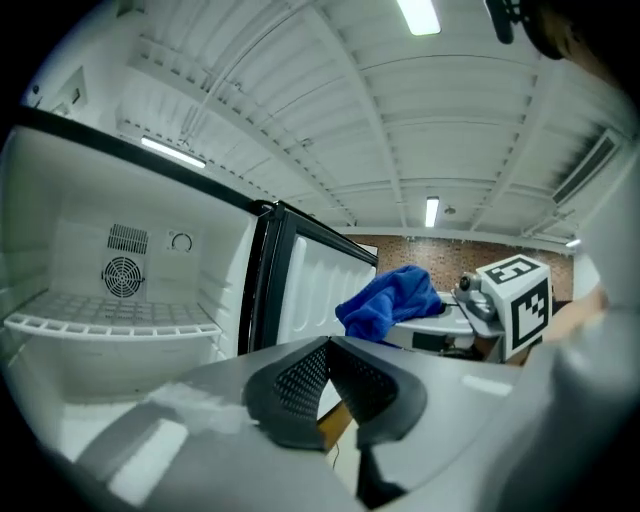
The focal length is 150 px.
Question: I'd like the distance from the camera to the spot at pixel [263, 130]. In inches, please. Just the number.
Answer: 65.7

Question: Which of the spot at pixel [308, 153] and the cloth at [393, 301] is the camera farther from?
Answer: spot at pixel [308, 153]

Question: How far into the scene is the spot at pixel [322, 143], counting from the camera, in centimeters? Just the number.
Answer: 184.8

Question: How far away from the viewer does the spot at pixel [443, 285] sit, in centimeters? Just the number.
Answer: 293.2

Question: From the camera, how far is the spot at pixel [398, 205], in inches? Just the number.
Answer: 111.8

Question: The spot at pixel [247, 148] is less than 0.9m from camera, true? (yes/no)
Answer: no

